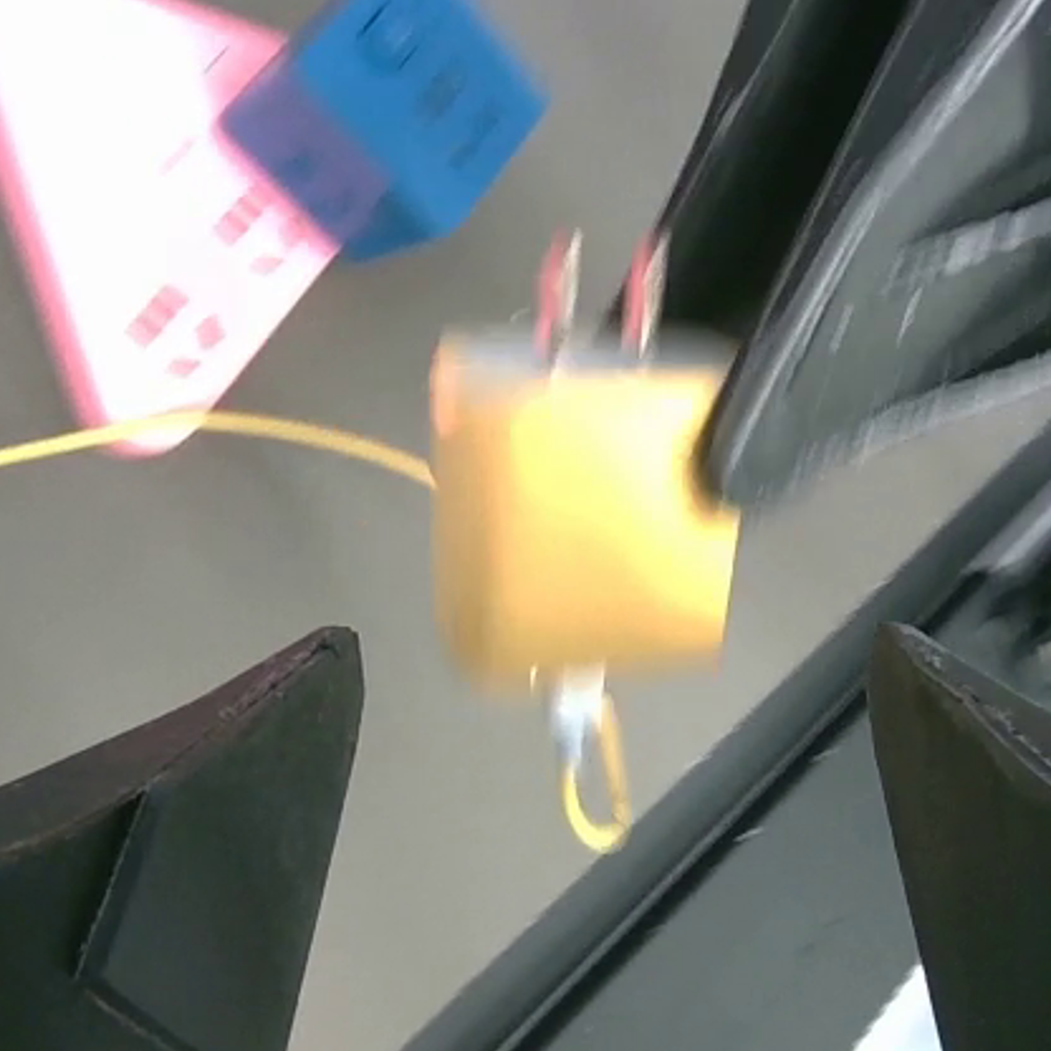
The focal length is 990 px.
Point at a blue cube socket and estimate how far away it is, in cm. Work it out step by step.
Location: (397, 104)
Edge pixels: (298, 205), (487, 26)
Size in the image = sqrt((487 - 298)**2 + (205 - 26)**2) = 260 px
Actual size ~ 7.6 cm
Distance = focal length * actual size / size in the image = 990 * 7.6 / 260 = 28.9 cm
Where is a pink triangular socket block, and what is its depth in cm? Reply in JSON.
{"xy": [168, 261], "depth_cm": 28.3}
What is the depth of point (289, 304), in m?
0.307
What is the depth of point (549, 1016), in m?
0.374
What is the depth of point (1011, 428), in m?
0.533
